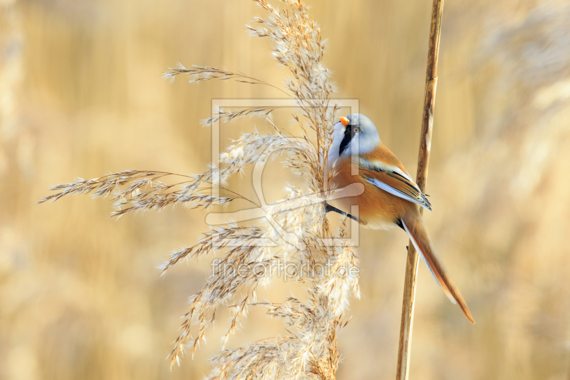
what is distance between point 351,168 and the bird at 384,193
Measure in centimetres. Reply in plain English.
They're about 2.6 cm apart.
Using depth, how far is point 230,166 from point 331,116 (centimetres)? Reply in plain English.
About 6.5 cm apart.
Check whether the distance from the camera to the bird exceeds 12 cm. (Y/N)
Y
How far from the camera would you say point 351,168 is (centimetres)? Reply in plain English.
24.3 cm or so.
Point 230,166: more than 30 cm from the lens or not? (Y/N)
N
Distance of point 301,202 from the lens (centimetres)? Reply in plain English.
21.9 cm.
